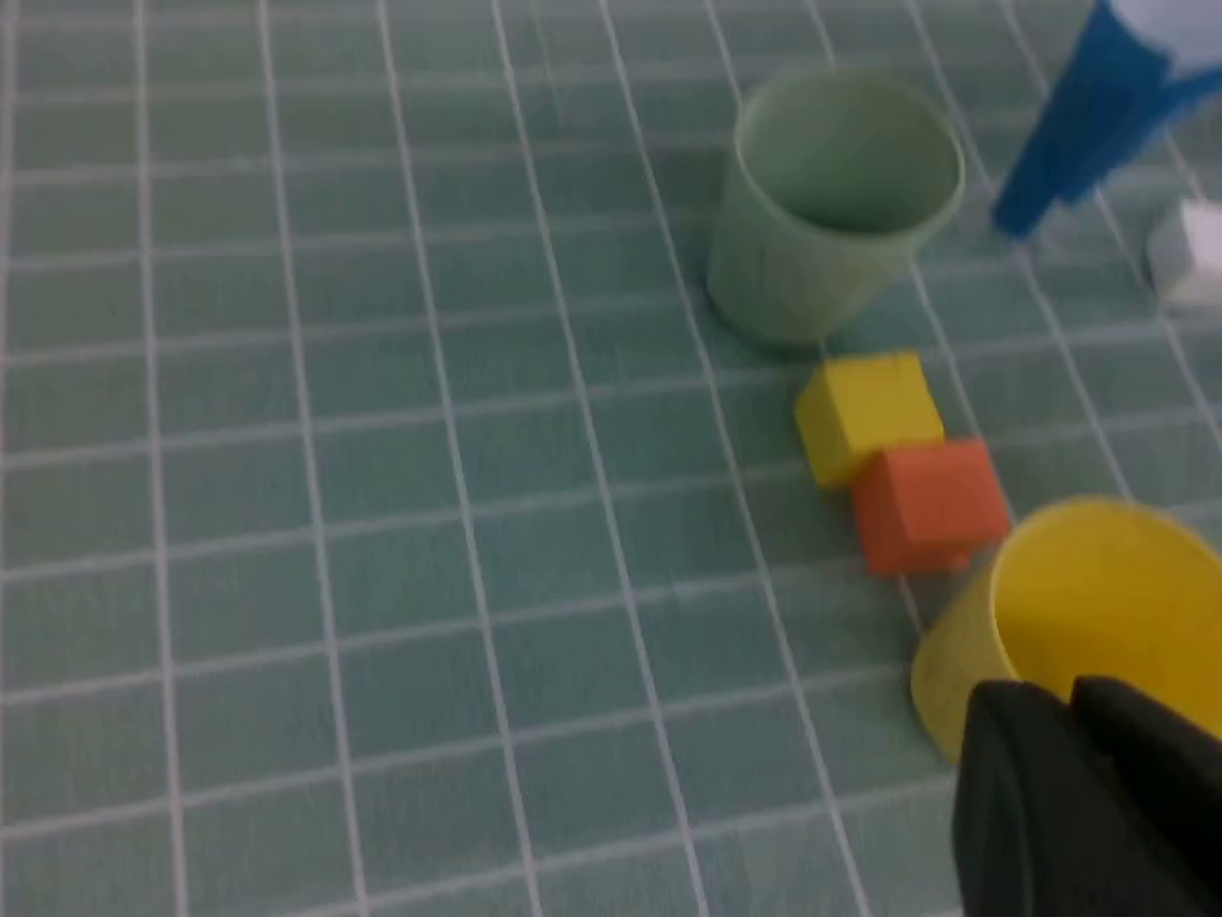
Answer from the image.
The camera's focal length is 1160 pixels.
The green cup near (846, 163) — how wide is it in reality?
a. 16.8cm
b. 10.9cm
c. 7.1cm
c
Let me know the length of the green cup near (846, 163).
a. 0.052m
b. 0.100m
b
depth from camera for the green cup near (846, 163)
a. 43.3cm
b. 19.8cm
a
